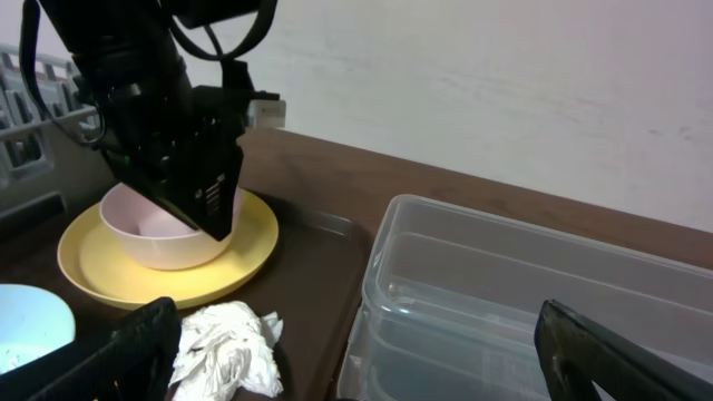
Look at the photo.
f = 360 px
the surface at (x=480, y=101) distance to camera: 53.8 cm
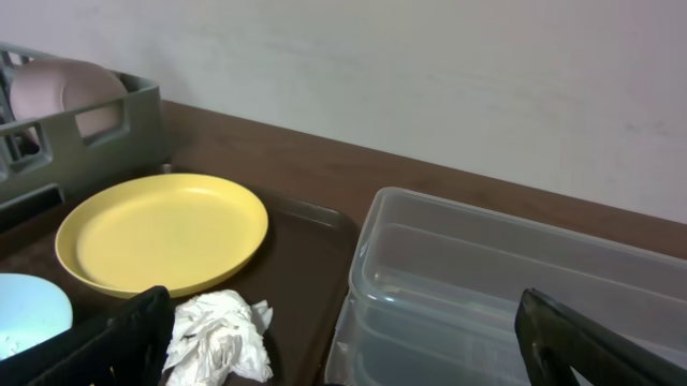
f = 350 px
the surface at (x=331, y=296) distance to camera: 30.5 cm
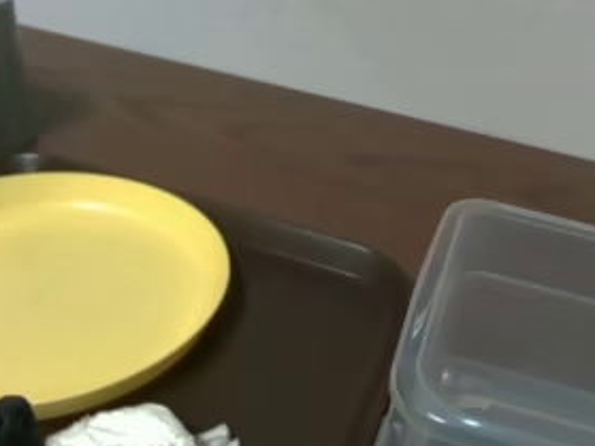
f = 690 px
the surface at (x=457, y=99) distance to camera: 58.5 cm
